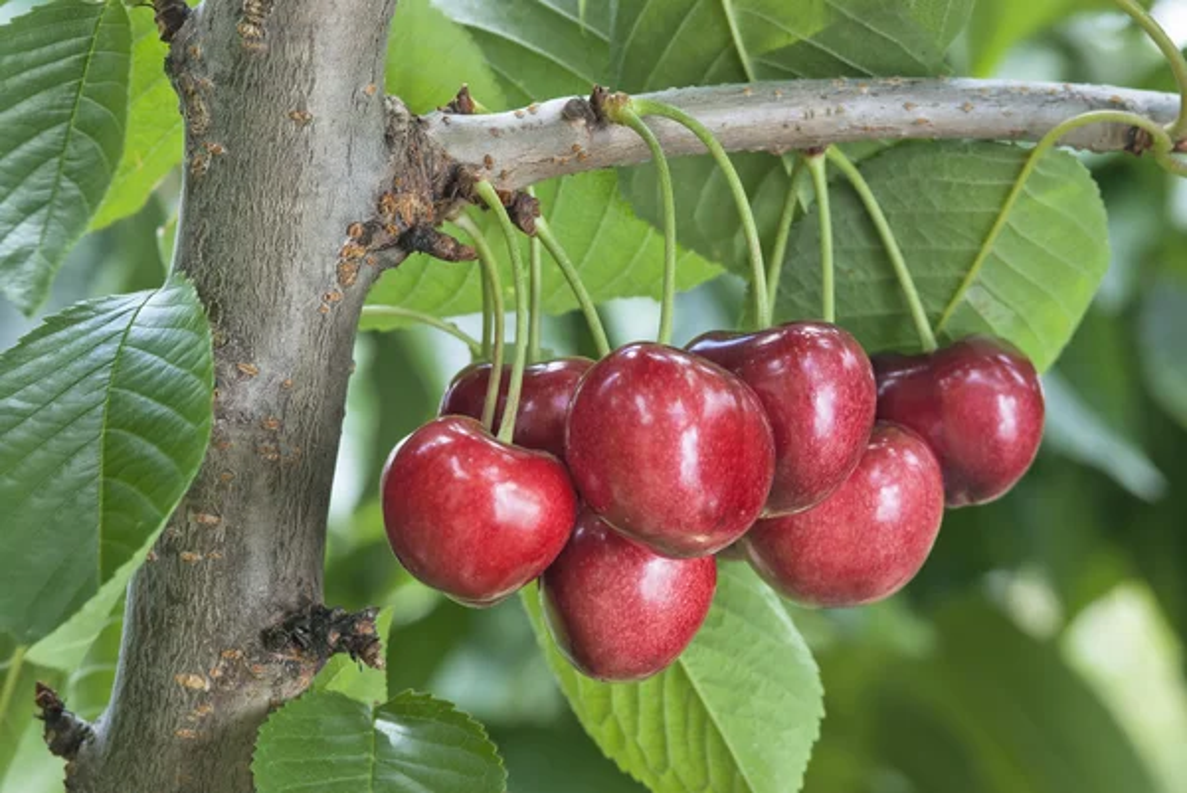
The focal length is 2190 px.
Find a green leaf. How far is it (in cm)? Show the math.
Pixel: (584, 240)
Endpoints: (370, 295), (703, 260)
Size in pixels = √((703 - 370)² + (295 - 260)²) = 335 px
Actual size ≈ 5.2 cm
Depth = focal length × actual size / size in pixels = 2190 × 5.2 / 335 = 34.0 cm
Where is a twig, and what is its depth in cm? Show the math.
Pixel: (792, 119)
Endpoints: (430, 137), (1178, 101)
Size in pixels = √((1178 - 430)² + (137 - 101)²) = 749 px
Actual size ≈ 10.0 cm
Depth = focal length × actual size / size in pixels = 2190 × 10.0 / 749 = 29.2 cm
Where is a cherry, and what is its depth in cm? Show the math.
Pixel: (669, 449)
Endpoints: (592, 368), (746, 528)
Size in pixels = √((746 - 592)² + (528 - 368)²) = 222 px
Actual size ≈ 2.6 cm
Depth = focal length × actual size / size in pixels = 2190 × 2.6 / 222 = 25.6 cm
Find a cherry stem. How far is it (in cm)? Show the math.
Pixel: (519, 309)
Endpoints: (489, 182), (509, 441)
Size in pixels = √((509 - 489)² + (441 - 182)²) = 260 px
Actual size ≈ 3.2 cm
Depth = focal length × actual size / size in pixels = 2190 × 3.2 / 260 = 27.0 cm
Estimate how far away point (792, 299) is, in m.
0.33
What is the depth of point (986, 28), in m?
0.46
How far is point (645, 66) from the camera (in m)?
0.31
